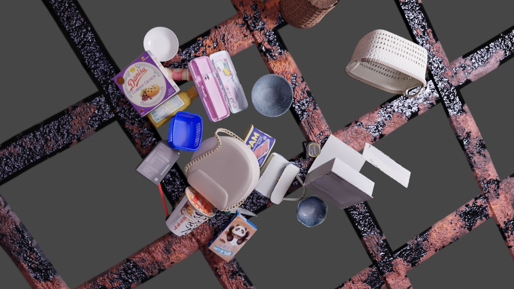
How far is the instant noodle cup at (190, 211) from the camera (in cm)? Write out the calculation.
Edge pixels: (203, 196), (172, 232)
True span: about 14.9 cm
Apparent span = sqrt((203 - 172)^2 + (232 - 196)^2) = 48 px
Focal length: about 370 px
Depth = focal length * true span / apparent span = 370 * 14.9 / 48 = 114.9 cm
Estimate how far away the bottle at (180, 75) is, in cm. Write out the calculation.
Edge pixels: (164, 68), (192, 79)
True span: about 9.4 cm
Apparent span = sqrt((192 - 164)^2 + (79 - 68)^2) = 30 px
Depth = focal length * true span / apparent span = 370 * 9.4 / 30 = 115.9 cm
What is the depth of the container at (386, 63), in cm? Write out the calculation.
Edge pixels: (352, 54), (426, 83)
True span: about 25.7 cm
Apparent span = sqrt((426 - 352)^2 + (83 - 54)^2) = 79 px
Depth = focal length * true span / apparent span = 370 * 25.7 / 79 = 120.4 cm
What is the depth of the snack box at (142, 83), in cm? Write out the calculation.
Edge pixels: (130, 63), (161, 103)
True span: about 15.5 cm
Apparent span = sqrt((161 - 130)^2 + (103 - 63)^2) = 51 px
Depth = focal length * true span / apparent span = 370 * 15.5 / 51 = 112.5 cm
